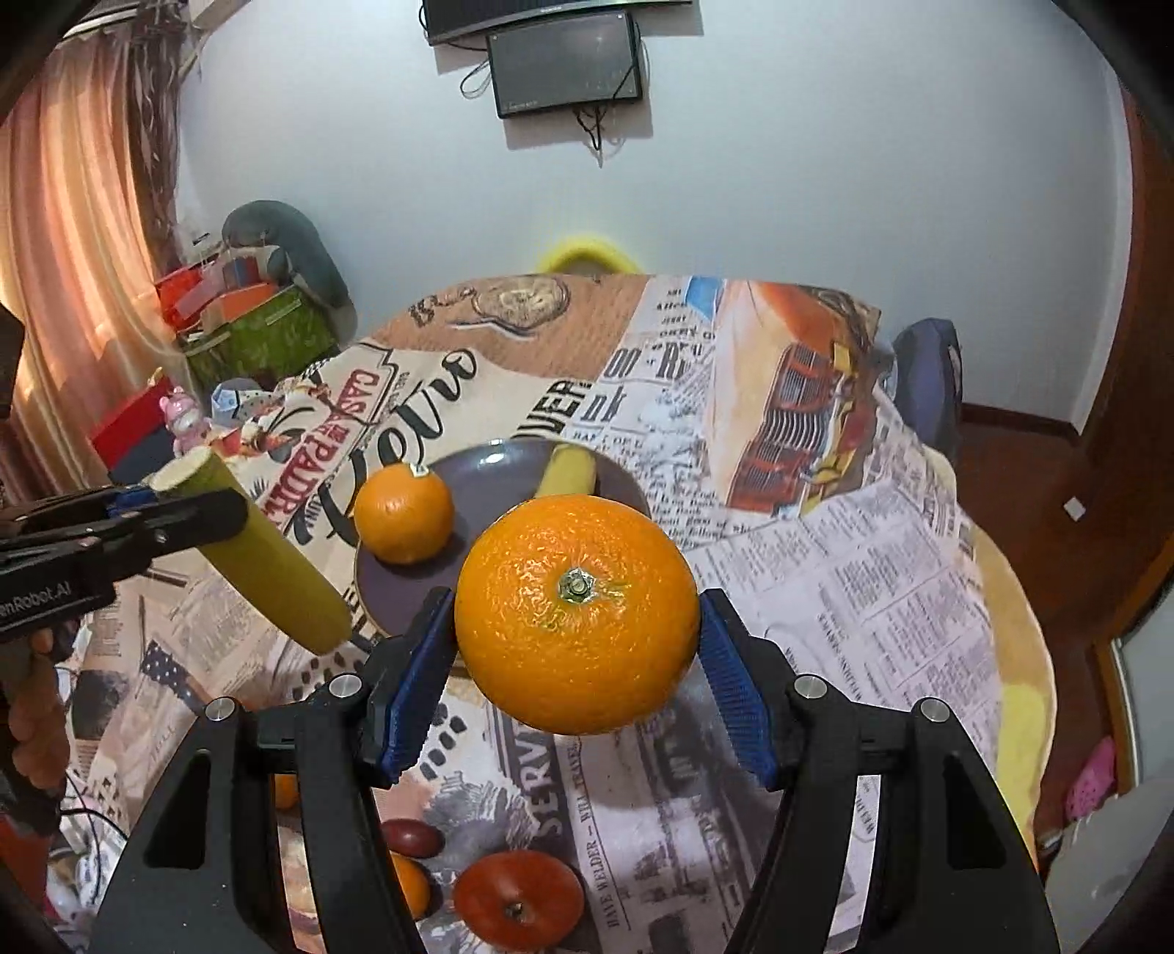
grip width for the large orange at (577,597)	2 inches
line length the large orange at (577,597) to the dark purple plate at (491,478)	10 inches
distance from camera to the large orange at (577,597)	4 inches
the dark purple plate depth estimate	13 inches
